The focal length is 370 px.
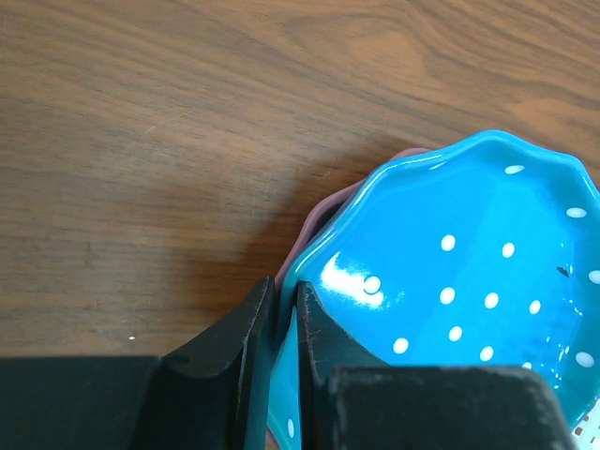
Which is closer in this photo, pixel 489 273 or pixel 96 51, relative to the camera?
pixel 96 51

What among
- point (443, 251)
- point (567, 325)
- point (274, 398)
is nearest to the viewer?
point (274, 398)

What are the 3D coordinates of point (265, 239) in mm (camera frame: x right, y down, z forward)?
(-20, 6, 177)

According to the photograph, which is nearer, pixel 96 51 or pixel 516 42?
pixel 96 51

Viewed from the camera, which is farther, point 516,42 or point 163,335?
point 516,42

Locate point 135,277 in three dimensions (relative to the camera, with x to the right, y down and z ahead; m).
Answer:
(-0.076, 0.022, 0.162)

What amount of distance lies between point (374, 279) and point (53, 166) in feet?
0.46

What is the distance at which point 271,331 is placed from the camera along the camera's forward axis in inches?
5.06

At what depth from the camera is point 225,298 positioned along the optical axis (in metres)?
0.17

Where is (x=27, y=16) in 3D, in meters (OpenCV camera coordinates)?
(-0.108, -0.082, 0.141)

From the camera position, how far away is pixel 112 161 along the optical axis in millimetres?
154

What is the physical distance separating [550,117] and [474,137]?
0.379ft

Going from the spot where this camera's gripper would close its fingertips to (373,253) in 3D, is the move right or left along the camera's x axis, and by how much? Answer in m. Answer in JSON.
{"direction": "right", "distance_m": 0.036}

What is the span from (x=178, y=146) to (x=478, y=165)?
132 mm

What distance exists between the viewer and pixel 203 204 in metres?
0.17

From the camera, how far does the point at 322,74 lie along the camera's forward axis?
17.7cm

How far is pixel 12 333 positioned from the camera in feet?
0.49

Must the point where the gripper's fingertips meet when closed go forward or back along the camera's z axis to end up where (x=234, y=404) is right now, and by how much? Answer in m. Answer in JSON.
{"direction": "back", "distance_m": 0.082}

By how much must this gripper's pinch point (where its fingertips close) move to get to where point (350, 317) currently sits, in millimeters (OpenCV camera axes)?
(27, 14, 8)

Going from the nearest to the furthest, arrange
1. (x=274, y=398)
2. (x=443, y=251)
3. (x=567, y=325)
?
(x=274, y=398), (x=443, y=251), (x=567, y=325)

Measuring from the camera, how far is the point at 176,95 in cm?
15.9

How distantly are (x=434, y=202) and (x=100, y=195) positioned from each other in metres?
0.14

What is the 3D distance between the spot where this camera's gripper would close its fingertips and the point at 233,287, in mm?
38

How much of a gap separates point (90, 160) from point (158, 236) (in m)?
0.04

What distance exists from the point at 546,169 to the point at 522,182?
1.1 centimetres

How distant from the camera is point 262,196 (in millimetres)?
175

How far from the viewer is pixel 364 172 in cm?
18.8
